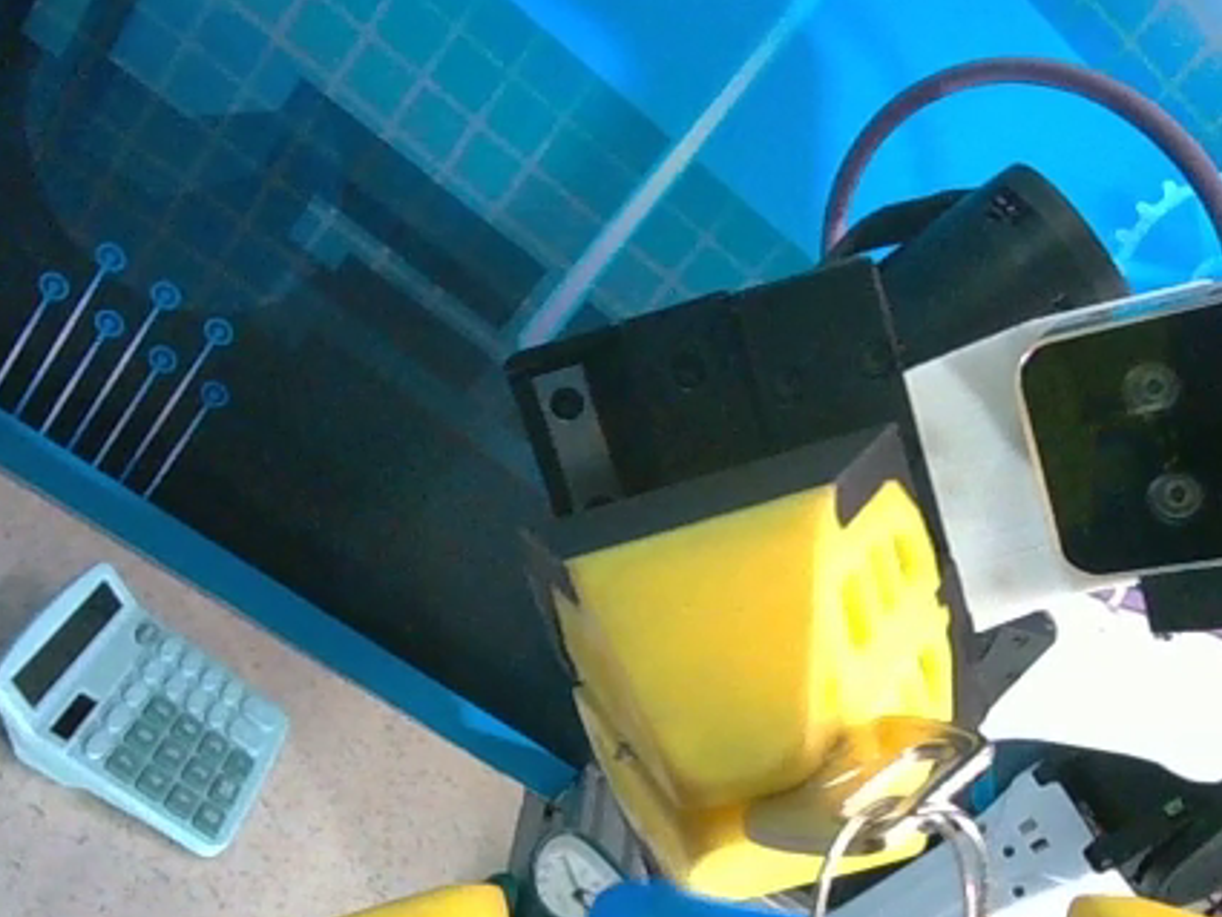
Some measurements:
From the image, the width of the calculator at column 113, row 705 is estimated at 5.6 inches.
